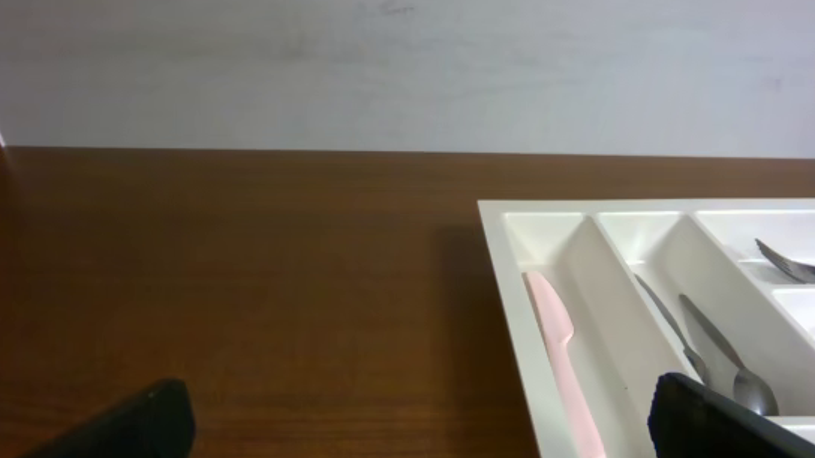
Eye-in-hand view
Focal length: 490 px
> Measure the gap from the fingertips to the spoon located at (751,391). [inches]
I'd put it at 12 in.
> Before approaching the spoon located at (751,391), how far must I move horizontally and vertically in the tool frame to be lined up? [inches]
In the gripper frame, pointing the fingers straight at the spoon located at (751,391) calls for a shift of 8 in to the right and 6 in down.
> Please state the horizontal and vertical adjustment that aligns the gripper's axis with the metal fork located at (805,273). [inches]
You'd move 12 in to the right and 5 in down.
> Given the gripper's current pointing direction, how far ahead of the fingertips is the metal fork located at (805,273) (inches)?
About 10 in.
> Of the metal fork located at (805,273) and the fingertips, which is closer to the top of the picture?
The metal fork located at (805,273) is nearer the top of the picture than the fingertips.
